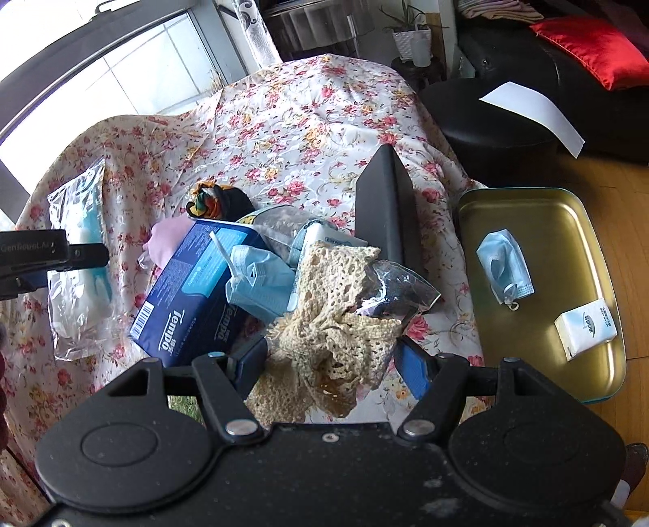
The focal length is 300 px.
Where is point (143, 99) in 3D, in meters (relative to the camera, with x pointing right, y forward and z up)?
(-1.808, 2.159, 1.616)

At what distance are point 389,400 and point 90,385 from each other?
381mm

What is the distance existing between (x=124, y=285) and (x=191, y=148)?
0.989 feet

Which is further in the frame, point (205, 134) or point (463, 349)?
point (205, 134)

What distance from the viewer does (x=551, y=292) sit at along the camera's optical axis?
298mm

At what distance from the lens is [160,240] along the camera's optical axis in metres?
0.32

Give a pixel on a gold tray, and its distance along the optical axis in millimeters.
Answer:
[540,211], 353 millimeters

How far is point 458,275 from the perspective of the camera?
264mm

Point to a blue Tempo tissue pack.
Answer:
(195, 296)

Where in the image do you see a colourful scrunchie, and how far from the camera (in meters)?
[211, 199], 0.301 meters

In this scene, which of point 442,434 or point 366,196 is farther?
point 366,196

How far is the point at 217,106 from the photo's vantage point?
0.55 m

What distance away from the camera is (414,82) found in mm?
860

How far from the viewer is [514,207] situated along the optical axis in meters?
0.37

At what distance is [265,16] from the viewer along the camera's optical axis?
0.61 m

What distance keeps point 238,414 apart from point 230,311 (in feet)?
0.69

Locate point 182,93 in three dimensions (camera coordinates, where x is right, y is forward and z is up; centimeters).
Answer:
(-135.2, 216.8, 157.5)

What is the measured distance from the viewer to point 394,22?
0.76 meters

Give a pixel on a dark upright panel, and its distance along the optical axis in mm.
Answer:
[385, 203], 241 mm

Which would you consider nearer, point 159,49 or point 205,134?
point 205,134

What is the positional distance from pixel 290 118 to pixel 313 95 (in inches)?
2.49

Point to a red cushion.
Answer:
(596, 49)

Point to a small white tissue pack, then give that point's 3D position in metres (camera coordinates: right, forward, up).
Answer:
(584, 328), at (0.272, 0.238, -0.066)
